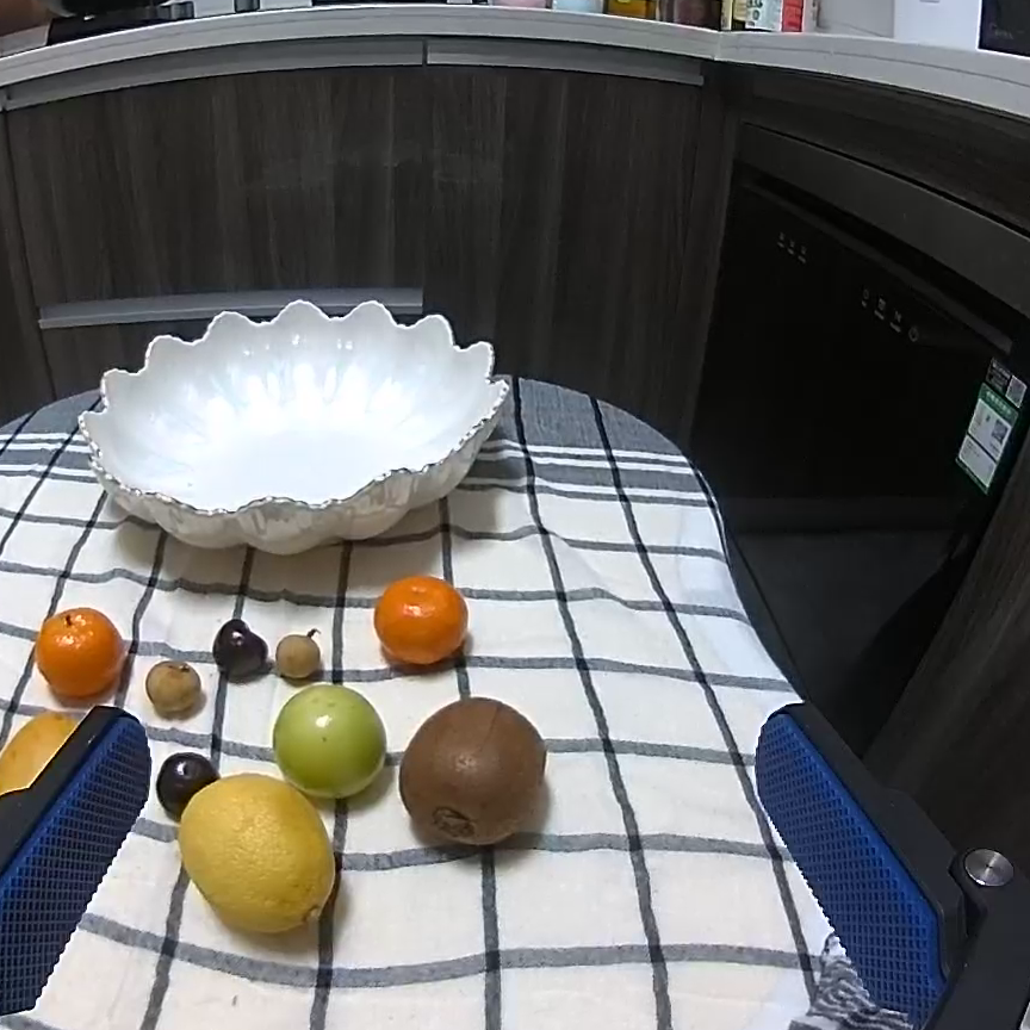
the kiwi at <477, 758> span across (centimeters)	6
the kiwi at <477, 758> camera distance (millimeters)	264
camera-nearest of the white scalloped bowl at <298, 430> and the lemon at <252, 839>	lemon
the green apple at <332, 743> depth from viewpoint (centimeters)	28
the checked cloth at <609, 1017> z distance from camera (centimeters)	21
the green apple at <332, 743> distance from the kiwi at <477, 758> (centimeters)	6
